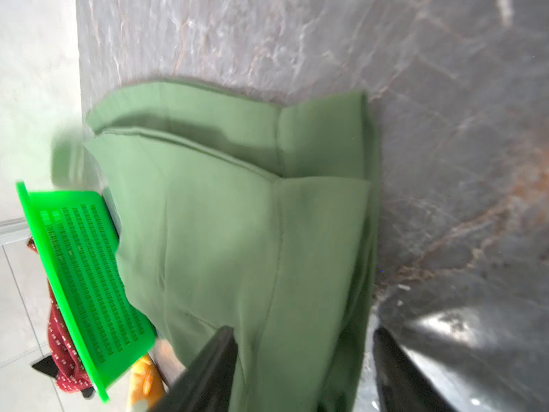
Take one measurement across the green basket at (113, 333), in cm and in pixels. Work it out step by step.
Actual span ~ 30.1 cm
Opposite edges: (56, 191), (126, 370)
Span in pixels = sqrt((126 - 56)**2 + (370 - 191)**2) = 192 px
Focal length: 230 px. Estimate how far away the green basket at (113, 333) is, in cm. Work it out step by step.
Depth = focal length * actual span / span in pixels = 230 * 30.1 / 192 = 36.1 cm
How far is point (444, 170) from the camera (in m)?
0.069
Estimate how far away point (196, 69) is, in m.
0.134
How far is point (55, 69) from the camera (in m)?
0.323
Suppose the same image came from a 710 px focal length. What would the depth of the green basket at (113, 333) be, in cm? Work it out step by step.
Depth = focal length * actual span / span in pixels = 710 * 30.1 / 192 = 111.3 cm
